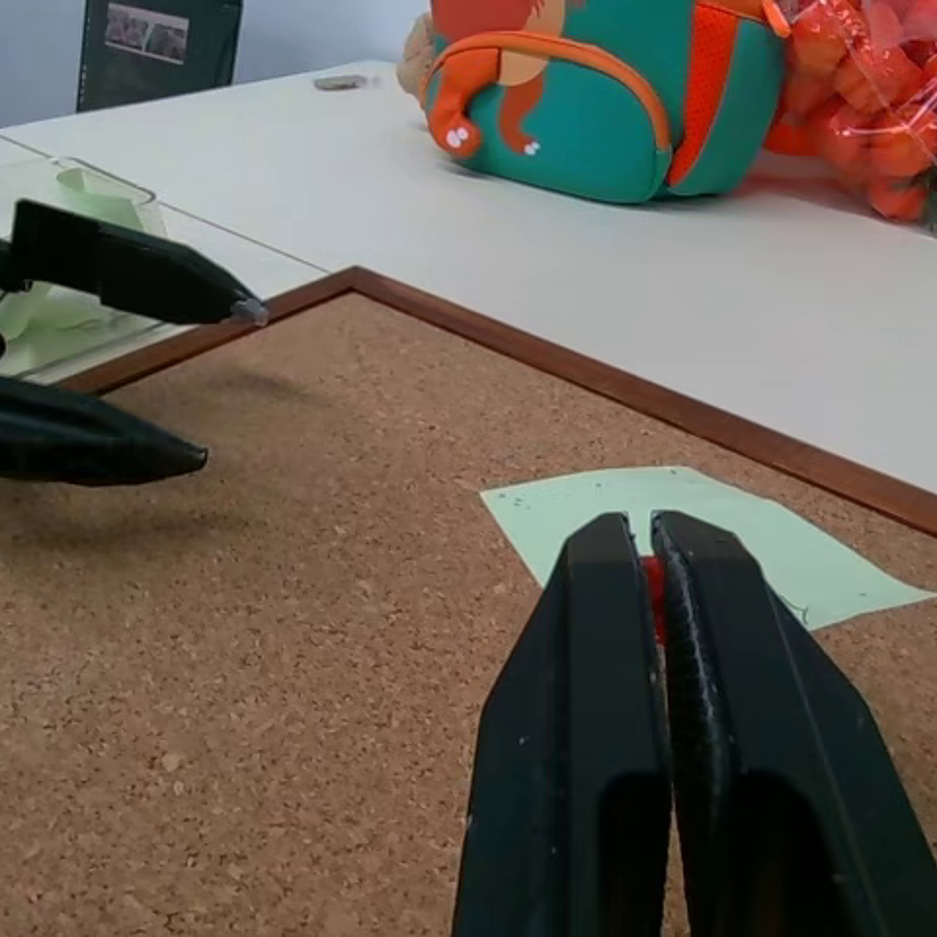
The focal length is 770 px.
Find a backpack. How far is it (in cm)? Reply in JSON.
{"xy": [627, 102], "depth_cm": 42.9}
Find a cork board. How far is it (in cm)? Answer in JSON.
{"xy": [225, 672], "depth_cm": 17.9}
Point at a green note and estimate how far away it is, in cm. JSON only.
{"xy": [828, 584], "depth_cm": 20.3}
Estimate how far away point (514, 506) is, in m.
0.229
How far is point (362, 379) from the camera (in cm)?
28.6
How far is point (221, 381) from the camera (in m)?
0.282
